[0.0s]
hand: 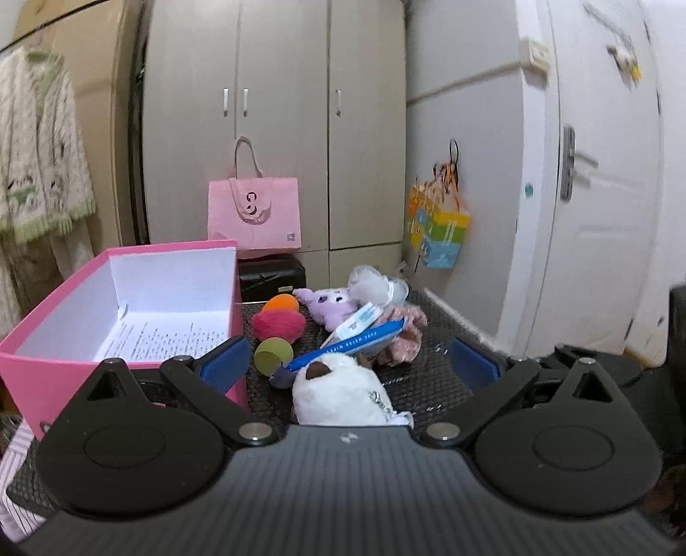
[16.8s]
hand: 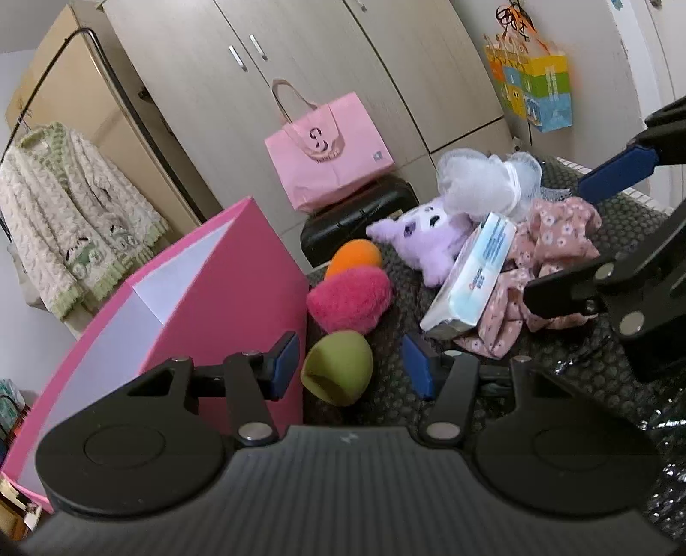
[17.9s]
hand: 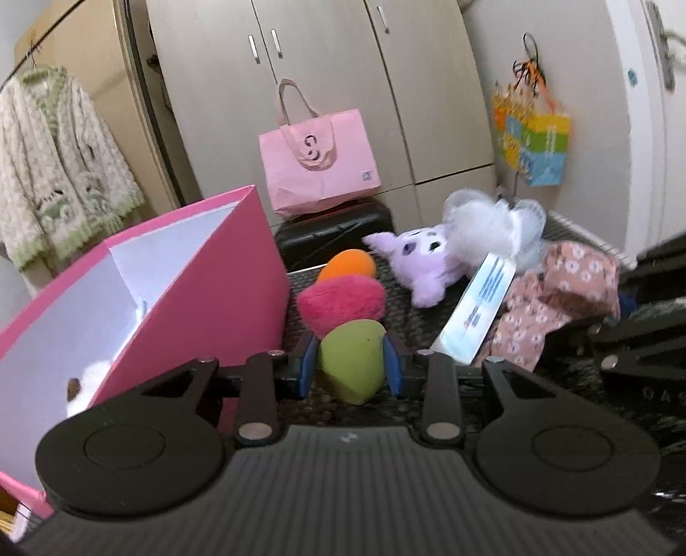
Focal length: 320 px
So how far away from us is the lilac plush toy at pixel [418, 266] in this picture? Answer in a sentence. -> Relative to the camera, the lilac plush toy at pixel [418, 266] sits at a depth of 24.4 cm.
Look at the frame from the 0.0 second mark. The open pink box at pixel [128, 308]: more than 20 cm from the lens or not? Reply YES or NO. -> YES
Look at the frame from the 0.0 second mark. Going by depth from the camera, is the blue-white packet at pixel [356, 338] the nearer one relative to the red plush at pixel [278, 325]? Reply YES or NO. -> YES
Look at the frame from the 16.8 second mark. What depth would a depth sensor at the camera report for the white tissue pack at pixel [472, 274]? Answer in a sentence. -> The range from the camera to the white tissue pack at pixel [472, 274] is 16.5 cm.
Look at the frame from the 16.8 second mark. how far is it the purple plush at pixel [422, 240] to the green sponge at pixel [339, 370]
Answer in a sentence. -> From the purple plush at pixel [422, 240] to the green sponge at pixel [339, 370] it is 11.7 cm.
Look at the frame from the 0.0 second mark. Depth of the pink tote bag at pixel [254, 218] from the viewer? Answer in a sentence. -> The pink tote bag at pixel [254, 218] lies at roughly 102.4 cm from the camera.
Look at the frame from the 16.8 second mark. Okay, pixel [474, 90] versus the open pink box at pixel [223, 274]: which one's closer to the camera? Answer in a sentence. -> From the camera's viewpoint, the closer of pixel [474, 90] and the open pink box at pixel [223, 274] is the open pink box at pixel [223, 274].
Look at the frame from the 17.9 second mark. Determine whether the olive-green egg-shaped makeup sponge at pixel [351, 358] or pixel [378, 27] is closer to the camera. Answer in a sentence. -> Checking the olive-green egg-shaped makeup sponge at pixel [351, 358] against pixel [378, 27], the one with less depth is the olive-green egg-shaped makeup sponge at pixel [351, 358].
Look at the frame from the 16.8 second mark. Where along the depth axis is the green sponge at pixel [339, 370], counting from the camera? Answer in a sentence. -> The range from the camera to the green sponge at pixel [339, 370] is 17.0 cm.
